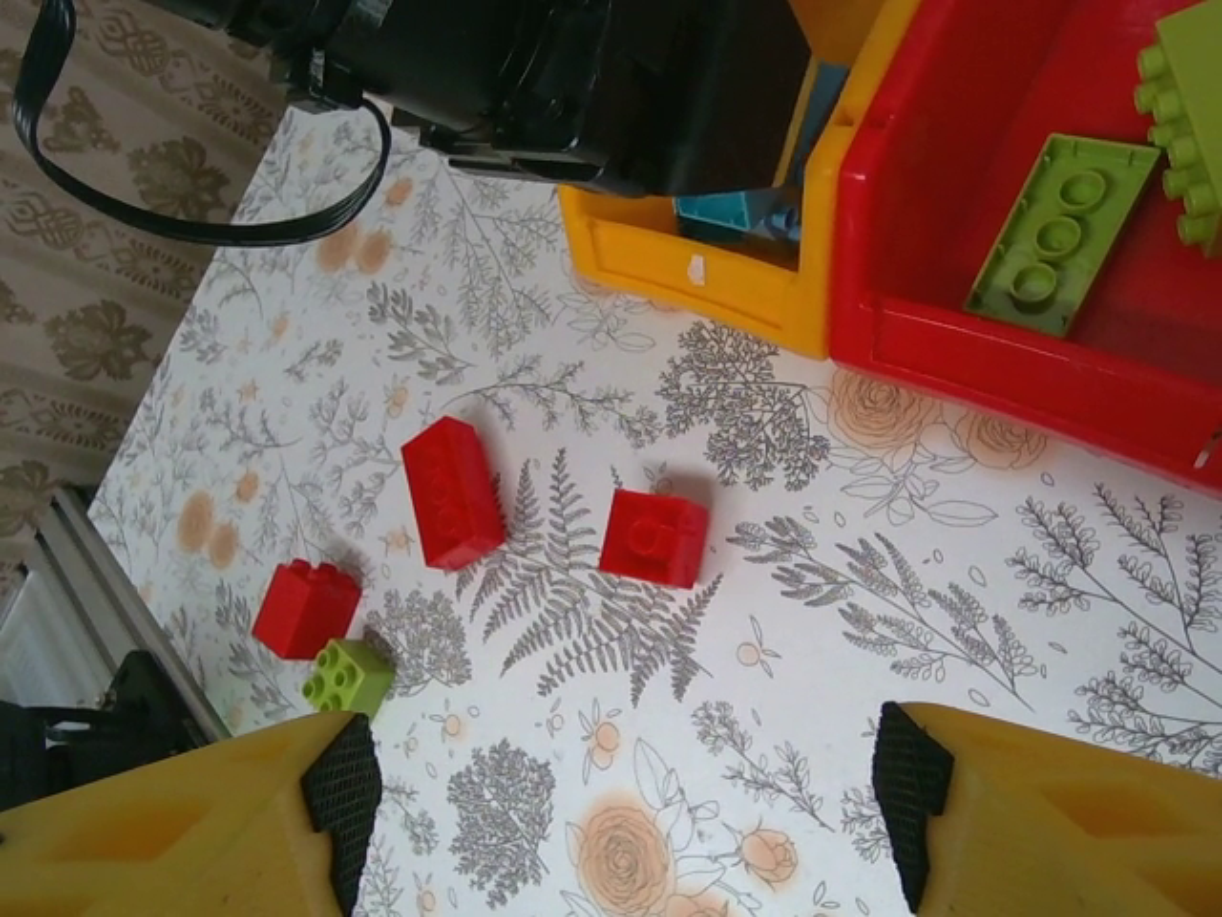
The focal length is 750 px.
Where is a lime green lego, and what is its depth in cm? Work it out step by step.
Location: (1083, 186)
Opposite edges: (1016, 206), (1108, 252)
Size in the image = sqrt((1108 - 1016)**2 + (252 - 206)**2) = 103 px
Physical size ~ 3.2 cm
Depth = focal length * physical size / size in the image = 750 * 3.2 / 103 = 23.3 cm
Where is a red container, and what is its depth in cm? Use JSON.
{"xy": [990, 77], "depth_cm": 23.4}
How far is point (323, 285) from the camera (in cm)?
46.7
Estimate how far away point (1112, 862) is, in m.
0.057
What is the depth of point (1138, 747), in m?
0.203
